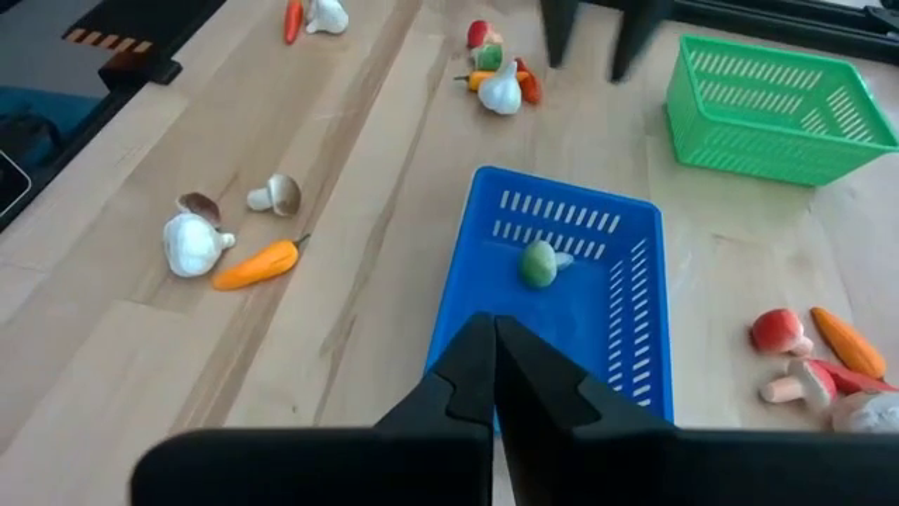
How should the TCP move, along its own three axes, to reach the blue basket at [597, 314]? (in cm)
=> right: 8.2 centimeters; down: 8.0 centimeters; forward: 16.3 centimeters
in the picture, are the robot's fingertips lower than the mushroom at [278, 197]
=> yes
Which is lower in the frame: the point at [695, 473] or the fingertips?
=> the point at [695, 473]
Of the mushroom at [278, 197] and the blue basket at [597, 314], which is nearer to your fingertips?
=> the blue basket
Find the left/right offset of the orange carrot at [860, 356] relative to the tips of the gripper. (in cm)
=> right: 24.4 centimeters
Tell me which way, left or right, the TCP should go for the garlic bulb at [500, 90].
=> right
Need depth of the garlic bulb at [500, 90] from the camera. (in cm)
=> 37.6 centimeters
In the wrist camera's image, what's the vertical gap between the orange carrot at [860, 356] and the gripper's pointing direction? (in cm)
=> down: 10.2 centimeters
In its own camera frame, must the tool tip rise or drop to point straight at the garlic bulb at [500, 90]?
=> up
